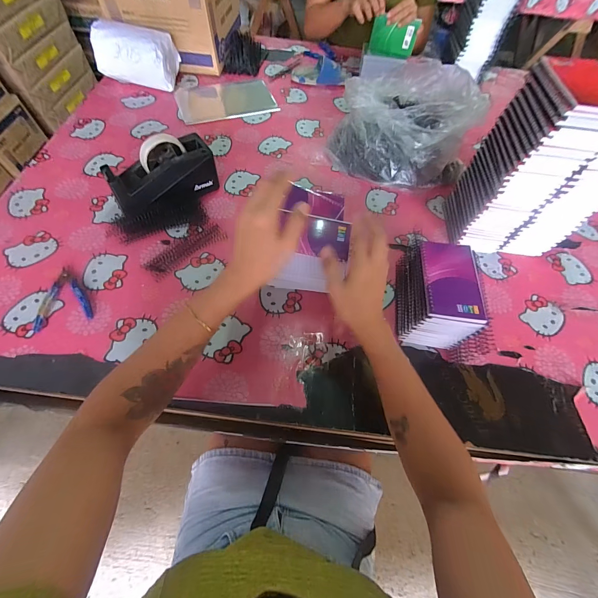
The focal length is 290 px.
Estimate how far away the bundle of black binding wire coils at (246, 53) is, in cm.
90.0
